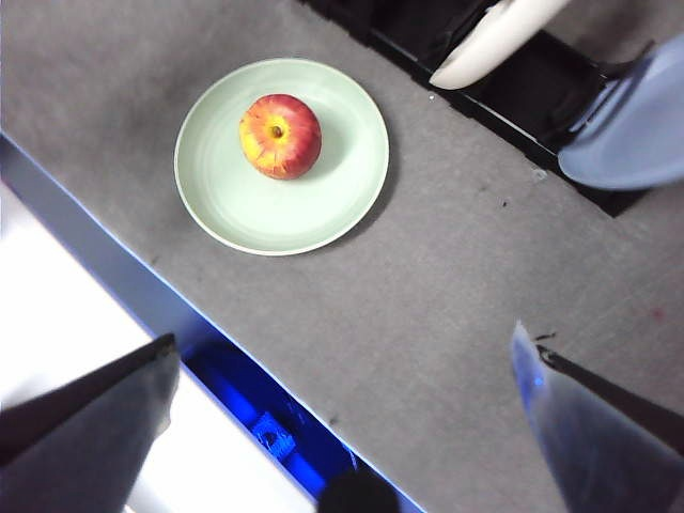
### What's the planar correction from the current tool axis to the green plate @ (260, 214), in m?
left: 0.084 m; down: 0.056 m

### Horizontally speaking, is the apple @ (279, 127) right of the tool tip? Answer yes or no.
no

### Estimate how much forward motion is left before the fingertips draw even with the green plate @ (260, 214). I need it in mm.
323 mm

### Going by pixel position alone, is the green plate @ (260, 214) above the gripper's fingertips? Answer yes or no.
yes

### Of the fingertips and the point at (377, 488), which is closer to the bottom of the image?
the point at (377, 488)

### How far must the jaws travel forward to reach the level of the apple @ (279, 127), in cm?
30.8 cm

